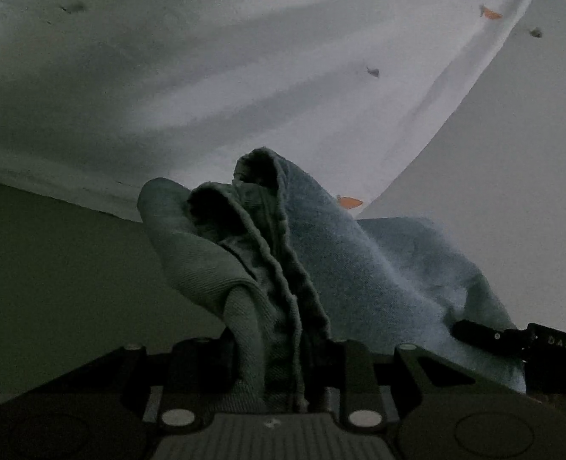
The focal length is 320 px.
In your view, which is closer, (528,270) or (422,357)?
(422,357)

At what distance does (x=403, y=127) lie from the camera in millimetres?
587

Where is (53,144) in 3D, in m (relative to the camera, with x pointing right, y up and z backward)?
(-0.309, 0.123, -0.342)

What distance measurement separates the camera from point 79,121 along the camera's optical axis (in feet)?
1.130

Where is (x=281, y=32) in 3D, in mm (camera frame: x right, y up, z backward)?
(-1, 277, -387)

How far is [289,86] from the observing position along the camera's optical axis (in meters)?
0.444

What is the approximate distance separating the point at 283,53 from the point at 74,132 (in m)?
0.307

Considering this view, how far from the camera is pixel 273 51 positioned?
0.398 metres

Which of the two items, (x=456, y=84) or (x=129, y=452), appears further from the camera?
(x=456, y=84)

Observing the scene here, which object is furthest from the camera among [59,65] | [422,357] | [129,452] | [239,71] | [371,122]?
[371,122]

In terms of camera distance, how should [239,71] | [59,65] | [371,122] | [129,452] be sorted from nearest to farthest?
[129,452], [59,65], [239,71], [371,122]

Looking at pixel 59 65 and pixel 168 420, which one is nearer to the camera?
pixel 168 420

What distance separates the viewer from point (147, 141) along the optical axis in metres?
0.407

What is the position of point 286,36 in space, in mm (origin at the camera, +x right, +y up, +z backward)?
(6, 272, -393)

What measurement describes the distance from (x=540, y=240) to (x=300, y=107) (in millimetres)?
483

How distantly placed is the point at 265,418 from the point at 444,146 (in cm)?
67.1

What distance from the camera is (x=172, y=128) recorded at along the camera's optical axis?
1.347 ft

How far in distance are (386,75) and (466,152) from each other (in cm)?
23.1

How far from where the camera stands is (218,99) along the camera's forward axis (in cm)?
41.2

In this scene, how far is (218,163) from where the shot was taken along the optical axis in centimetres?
48.3

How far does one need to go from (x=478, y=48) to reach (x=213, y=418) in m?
0.774

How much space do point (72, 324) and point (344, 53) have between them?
0.521 metres

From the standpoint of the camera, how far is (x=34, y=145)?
32.7cm
